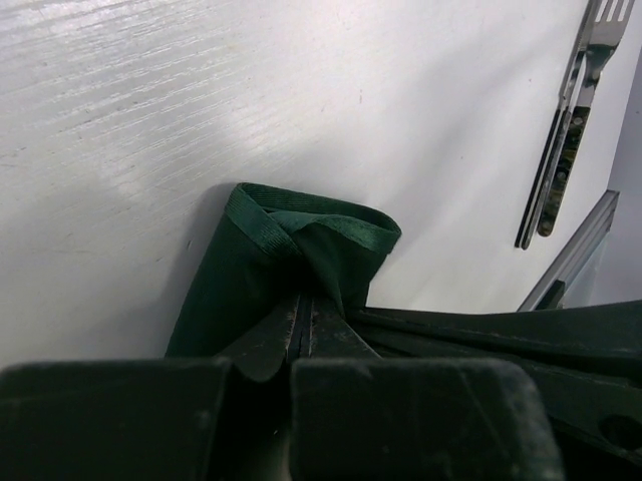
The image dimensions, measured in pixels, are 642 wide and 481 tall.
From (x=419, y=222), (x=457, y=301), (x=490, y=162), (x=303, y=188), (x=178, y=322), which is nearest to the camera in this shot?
(x=178, y=322)

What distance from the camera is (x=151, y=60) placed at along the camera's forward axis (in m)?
0.098

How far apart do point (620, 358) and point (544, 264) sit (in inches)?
14.58

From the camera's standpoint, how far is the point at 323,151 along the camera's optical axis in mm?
148

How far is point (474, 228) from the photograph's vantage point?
0.877 ft

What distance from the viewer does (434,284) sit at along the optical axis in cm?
25.2

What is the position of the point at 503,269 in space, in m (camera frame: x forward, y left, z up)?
(0.336, -0.154, -0.020)

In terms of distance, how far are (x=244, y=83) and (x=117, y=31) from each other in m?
0.036

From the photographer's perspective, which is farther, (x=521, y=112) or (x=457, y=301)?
(x=457, y=301)

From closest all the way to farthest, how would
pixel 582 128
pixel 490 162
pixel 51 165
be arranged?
pixel 51 165
pixel 490 162
pixel 582 128

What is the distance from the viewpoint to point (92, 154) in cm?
9.5

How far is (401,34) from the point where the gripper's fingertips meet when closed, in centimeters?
10.9

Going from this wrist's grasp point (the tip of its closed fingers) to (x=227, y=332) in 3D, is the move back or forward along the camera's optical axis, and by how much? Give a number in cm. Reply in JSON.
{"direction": "back", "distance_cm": 2.6}

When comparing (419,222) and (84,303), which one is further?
(419,222)

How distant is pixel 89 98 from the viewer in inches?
3.58

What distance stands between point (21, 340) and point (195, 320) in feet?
0.141

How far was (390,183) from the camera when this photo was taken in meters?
0.184

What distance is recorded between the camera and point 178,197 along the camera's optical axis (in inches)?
4.48

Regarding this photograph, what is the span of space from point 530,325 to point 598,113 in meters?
0.385

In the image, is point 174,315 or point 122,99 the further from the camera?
point 174,315

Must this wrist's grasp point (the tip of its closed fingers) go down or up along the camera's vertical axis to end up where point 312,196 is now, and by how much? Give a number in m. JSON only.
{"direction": "up", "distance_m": 0.034}

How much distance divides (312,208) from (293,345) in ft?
0.207

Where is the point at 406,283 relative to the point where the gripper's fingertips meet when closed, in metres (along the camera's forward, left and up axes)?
(0.075, -0.053, -0.005)

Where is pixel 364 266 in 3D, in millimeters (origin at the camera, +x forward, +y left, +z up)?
(135, -14, -7)

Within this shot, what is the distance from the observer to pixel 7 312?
9.3 cm

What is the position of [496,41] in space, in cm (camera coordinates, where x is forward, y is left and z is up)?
(20.9, -9.3, 11.0)

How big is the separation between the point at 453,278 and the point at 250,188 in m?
0.188
